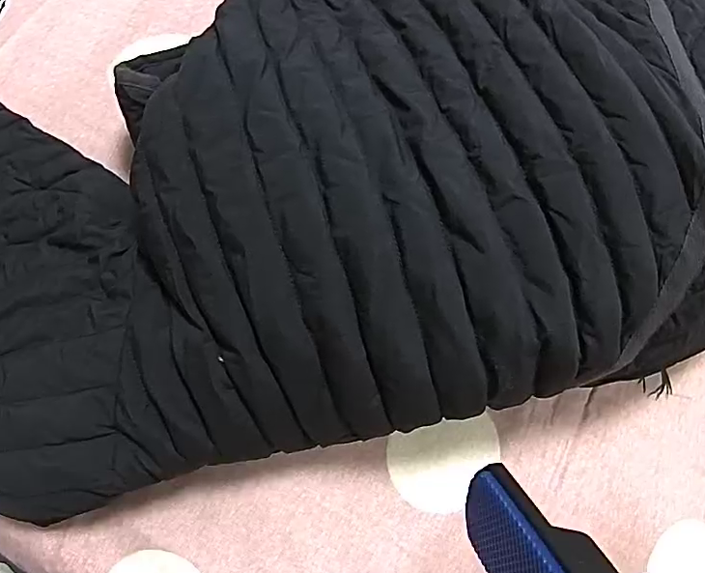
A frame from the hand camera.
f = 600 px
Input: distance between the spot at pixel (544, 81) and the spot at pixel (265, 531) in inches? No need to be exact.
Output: 10 inches.
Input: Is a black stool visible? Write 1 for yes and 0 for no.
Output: 0
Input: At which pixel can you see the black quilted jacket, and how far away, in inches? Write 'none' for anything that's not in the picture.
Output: (377, 156), 10 inches
